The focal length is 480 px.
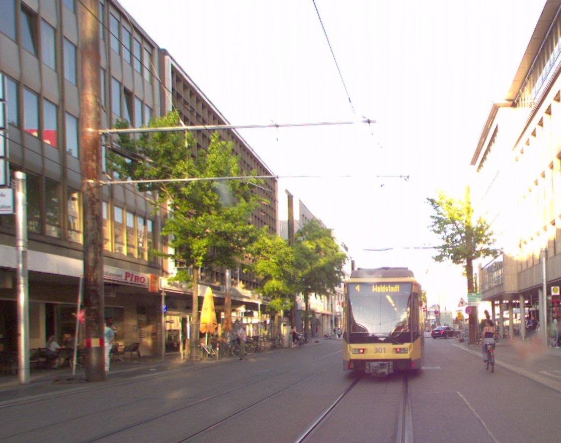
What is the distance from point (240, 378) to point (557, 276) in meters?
19.3

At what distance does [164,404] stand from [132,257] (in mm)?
19950

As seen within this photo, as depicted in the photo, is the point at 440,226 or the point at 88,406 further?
the point at 440,226

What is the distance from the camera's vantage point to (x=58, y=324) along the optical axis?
23.5 meters

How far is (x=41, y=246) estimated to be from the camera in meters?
21.7

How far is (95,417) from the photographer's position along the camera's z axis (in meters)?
9.68

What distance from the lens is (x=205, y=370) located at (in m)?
19.5

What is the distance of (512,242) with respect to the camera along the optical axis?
35.2 metres

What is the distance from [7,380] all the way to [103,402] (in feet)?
22.1

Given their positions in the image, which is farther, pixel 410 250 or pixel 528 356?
pixel 410 250

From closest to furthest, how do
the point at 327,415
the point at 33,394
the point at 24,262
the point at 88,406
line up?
1. the point at 327,415
2. the point at 88,406
3. the point at 33,394
4. the point at 24,262

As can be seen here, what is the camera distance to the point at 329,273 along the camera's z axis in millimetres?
48067

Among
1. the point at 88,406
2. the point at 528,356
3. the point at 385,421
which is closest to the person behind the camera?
the point at 385,421

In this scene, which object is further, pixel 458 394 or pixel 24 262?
pixel 24 262

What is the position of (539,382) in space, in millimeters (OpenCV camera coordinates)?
(6808, 4082, 11142)

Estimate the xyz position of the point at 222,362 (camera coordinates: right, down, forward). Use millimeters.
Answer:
(-2582, 6530, 23475)

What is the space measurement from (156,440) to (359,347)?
664 centimetres

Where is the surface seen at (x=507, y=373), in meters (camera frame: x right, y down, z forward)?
(7.05, 4.56, 13.47)

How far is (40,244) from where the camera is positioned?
71.2ft

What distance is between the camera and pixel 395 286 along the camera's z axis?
13.4 meters

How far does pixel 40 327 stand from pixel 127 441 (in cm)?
1543

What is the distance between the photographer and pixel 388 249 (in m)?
39.1

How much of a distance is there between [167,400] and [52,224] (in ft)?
44.7
